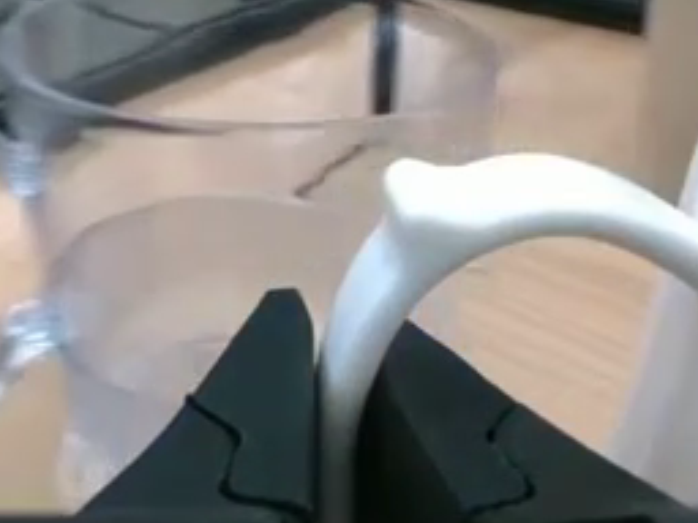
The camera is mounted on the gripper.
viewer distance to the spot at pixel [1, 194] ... 13.3 in.
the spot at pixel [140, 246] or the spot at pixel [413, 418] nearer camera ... The spot at pixel [413, 418].
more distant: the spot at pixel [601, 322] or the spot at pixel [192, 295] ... The spot at pixel [601, 322].
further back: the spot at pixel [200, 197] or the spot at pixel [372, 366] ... The spot at pixel [200, 197].
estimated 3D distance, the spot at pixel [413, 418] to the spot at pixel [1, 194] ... 11.9 in.
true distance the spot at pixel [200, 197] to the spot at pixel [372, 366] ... 1.6 in.
